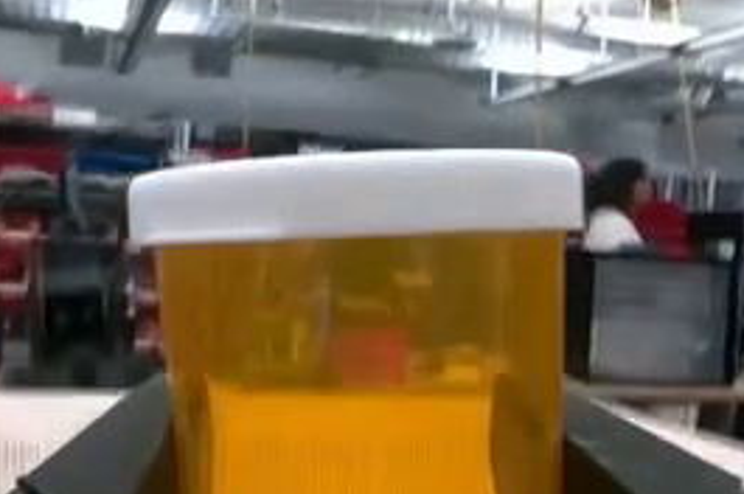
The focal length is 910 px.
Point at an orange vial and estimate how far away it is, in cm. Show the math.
Pixel: (357, 444)
Edges: (178, 451), (560, 451)
Span in the image = 560 - 178 = 382 px
True span ≈ 3.5 cm
Depth = focal length × true span / span in the image = 910 × 3.5 / 382 = 8.3 cm
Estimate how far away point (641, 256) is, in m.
2.443
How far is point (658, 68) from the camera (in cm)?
471.6
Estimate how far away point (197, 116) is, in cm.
441.5
